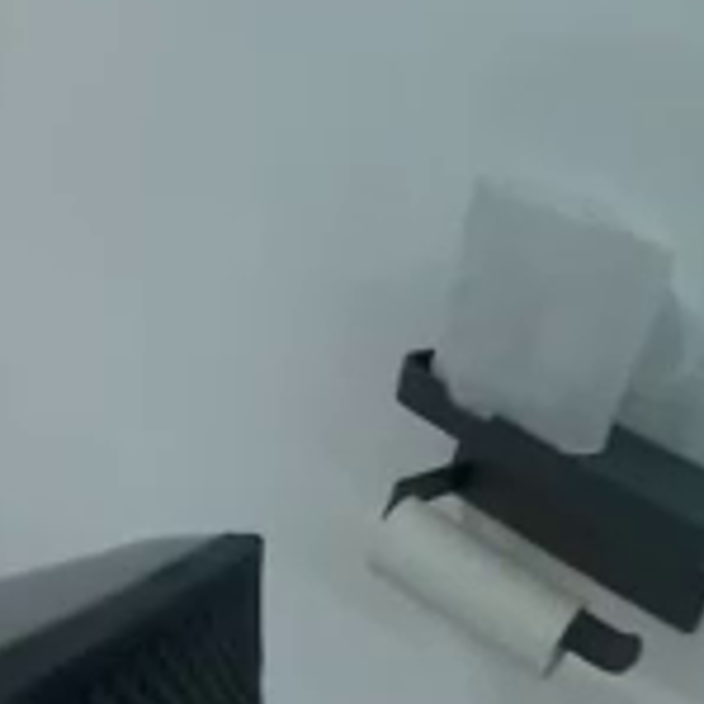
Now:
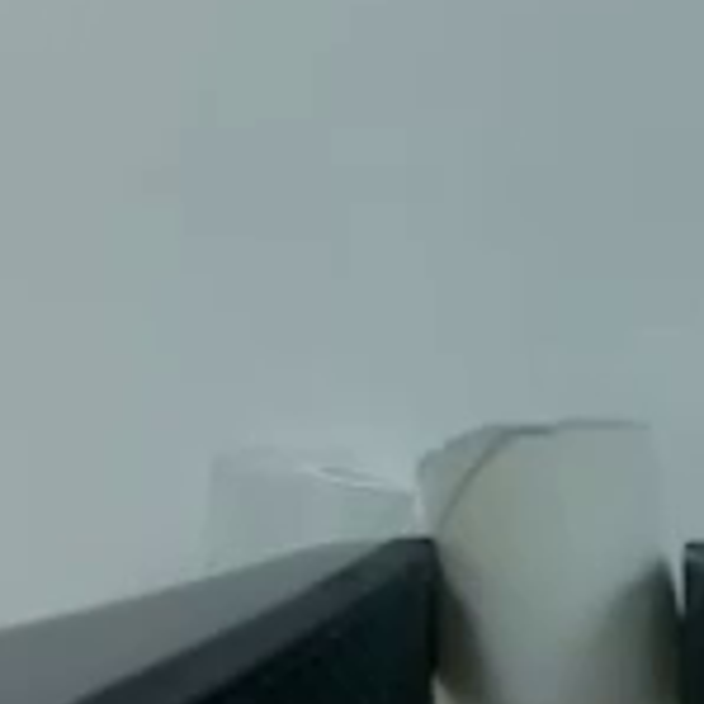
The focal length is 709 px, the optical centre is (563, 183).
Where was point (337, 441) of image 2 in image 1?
[597, 180]
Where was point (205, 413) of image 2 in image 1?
[463, 139]
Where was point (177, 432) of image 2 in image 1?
[432, 156]
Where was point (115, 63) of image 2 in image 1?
out of view
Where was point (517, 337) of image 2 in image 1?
out of view
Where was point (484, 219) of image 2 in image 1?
out of view
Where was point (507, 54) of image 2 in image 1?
out of view
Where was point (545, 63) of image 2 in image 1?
out of view
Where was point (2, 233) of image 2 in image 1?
out of view
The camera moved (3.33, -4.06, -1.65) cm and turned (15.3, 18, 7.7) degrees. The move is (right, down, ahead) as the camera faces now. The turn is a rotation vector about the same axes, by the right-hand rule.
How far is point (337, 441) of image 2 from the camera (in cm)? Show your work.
In image 1: (597, 180)
Lens distortion: too large to triangulate
Depth by eye ≈ 37.5 cm
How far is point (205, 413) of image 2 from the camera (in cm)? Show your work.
In image 1: (463, 139)
Lens distortion: too large to triangulate
Depth by eye ≈ 39.6 cm
